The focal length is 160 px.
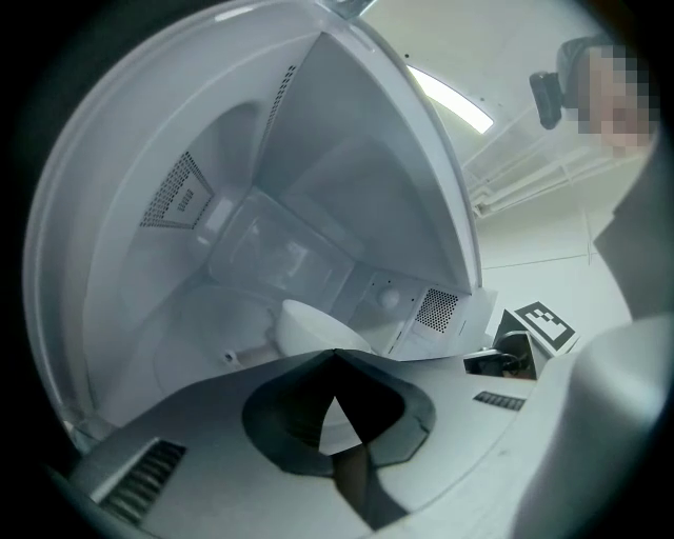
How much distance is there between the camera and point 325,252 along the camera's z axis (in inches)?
13.64

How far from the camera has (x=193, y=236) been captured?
0.548 ft

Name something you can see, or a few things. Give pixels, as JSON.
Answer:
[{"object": "white bowl", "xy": [312, 328]}]

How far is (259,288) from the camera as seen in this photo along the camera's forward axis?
0.947 ft

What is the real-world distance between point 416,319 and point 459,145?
2807mm

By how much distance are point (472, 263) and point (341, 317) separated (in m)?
0.257

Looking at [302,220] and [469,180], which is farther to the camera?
[469,180]

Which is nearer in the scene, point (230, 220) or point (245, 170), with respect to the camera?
point (245, 170)

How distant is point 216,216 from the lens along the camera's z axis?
19.4 cm

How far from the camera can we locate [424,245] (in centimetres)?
14.8

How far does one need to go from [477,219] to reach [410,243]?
10.827 feet

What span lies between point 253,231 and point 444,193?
0.925ft

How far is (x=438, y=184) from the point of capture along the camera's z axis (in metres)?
0.078

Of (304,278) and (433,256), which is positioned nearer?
(433,256)

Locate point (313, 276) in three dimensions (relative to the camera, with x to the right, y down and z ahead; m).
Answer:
(-0.052, 0.013, 0.349)

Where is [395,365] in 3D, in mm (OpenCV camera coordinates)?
(31, 51, 75)

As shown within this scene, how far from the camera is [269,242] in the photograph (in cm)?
28.3

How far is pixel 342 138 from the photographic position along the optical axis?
8.3cm
